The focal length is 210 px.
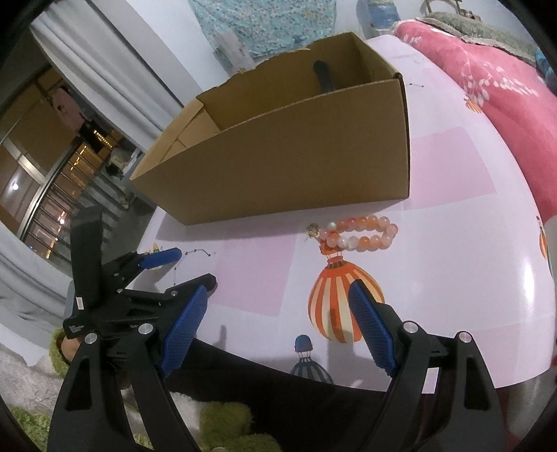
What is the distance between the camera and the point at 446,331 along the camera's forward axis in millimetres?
96

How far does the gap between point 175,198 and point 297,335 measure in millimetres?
197

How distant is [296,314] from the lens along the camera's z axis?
0.527ft

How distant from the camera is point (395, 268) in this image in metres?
0.140

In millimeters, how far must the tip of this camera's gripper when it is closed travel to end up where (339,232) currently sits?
77

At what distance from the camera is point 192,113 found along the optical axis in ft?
1.022

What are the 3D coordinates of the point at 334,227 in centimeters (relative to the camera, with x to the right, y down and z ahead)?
(5.0, -0.2, 17.8)

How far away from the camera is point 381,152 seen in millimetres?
128

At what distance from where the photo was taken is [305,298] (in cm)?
16.5

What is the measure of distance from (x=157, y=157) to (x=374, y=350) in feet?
1.043

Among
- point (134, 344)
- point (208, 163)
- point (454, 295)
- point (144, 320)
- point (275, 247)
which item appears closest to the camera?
point (134, 344)

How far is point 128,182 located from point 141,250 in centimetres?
124.9

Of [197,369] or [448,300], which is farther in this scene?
[197,369]

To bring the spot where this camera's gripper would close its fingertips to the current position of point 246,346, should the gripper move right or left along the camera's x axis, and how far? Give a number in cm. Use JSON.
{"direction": "left", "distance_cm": 2.7}

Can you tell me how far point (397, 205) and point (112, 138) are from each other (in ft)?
8.346

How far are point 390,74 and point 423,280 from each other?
138 mm

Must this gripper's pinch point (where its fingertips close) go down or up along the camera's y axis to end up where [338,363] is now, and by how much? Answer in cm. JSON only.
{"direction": "down", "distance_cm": 5.9}

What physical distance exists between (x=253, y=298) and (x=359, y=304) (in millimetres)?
113

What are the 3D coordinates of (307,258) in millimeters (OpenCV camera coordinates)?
(27, 25, 182)

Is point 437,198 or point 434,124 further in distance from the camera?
point 434,124

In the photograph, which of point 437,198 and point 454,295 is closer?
point 454,295

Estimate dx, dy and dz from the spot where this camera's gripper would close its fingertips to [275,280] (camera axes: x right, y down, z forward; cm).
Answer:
(-0.1, 0.8, 5.7)

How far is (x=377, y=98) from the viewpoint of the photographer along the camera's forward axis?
0.094m

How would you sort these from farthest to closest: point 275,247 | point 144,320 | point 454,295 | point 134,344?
point 275,247
point 144,320
point 454,295
point 134,344

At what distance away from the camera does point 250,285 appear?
0.195 metres

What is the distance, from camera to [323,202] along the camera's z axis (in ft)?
0.635

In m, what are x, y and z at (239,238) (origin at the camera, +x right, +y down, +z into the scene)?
(-0.040, 0.010, 0.234)
